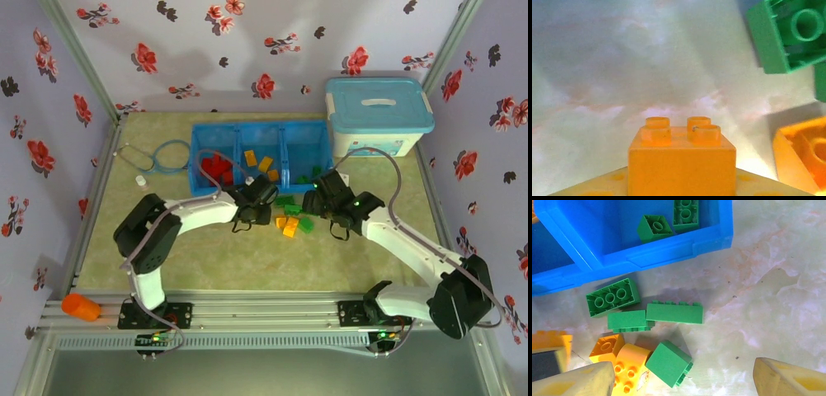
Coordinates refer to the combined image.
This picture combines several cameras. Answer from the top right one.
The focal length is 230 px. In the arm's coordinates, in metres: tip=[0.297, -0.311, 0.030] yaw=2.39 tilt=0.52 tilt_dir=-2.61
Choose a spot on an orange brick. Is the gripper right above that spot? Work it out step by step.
Orange brick: pixel (682, 169)
Going straight down, the gripper lands at: (680, 164)
Gap right in the image ≈ -0.004 m
Gap up in the image ≈ 0.007 m, ignoring height (the point only appears below the landing spot because of the viewpoint)
Image right, in the arm's axes = (cos(yaw), sin(yaw)) = (cos(2.39), sin(2.39)) = (-0.731, 0.683)
Image up, in the arm's axes = (-sin(yaw), cos(yaw)) = (-0.683, -0.731)
Move = gap right · image right + gap up · image up = -0.004 · (-0.731, 0.683) + 0.007 · (-0.683, -0.731) = (-0.002, -0.008) m
New position = tip + move = (0.297, -0.311) + (-0.002, -0.008) = (0.295, -0.319) m
Distance to move = √((-0.002)² + (-0.008)²) = 0.008 m
Lined up (within 0.02 m)? 0.008 < 0.02, so yes
